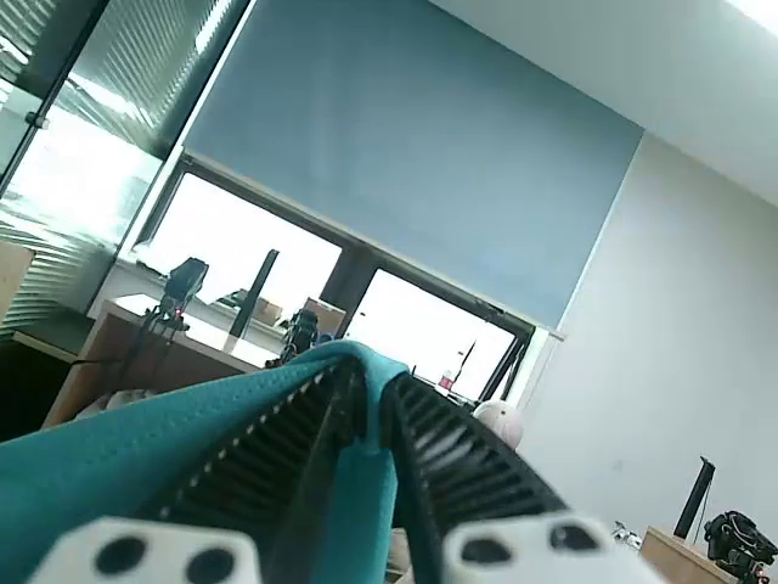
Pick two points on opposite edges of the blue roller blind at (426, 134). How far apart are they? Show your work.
True size ≈ 181.1 cm
Opposite edges: (237, 42), (602, 220)
Apparent size = √((602 - 237)² + (220 - 42)²) = 406 px
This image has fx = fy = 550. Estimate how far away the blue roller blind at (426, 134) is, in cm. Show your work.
Distance = focal length × true size / apparent size = 550 × 181.1 / 406 = 245.3 cm
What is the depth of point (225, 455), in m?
0.095
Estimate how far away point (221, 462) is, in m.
0.094
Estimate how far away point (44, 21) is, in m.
1.350
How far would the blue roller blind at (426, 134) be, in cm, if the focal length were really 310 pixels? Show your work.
Distance = focal length × true size / apparent size = 310 × 181.1 / 406 = 138.3 cm
